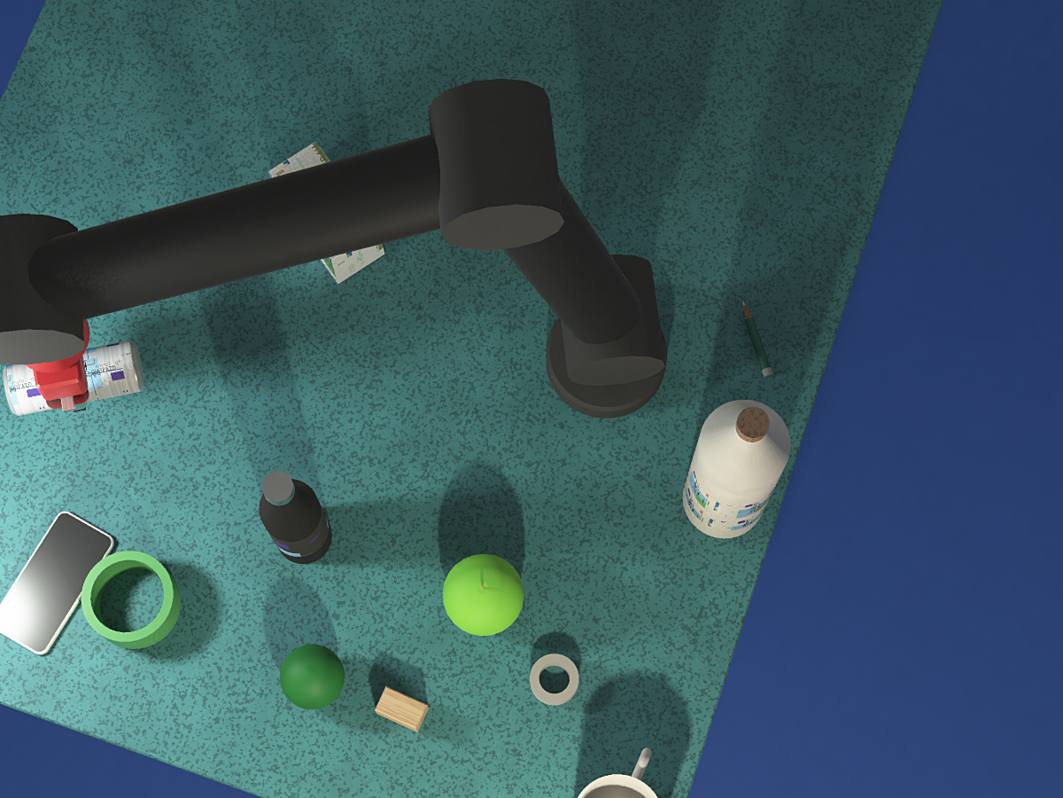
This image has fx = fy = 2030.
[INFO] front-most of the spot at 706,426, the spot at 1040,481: The spot at 706,426
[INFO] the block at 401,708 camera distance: 2.09 m
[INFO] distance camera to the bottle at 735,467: 1.93 m
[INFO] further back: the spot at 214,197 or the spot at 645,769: The spot at 645,769
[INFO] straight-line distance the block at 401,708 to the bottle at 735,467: 0.44 m
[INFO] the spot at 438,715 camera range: 2.12 m
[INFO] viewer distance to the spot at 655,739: 2.11 m
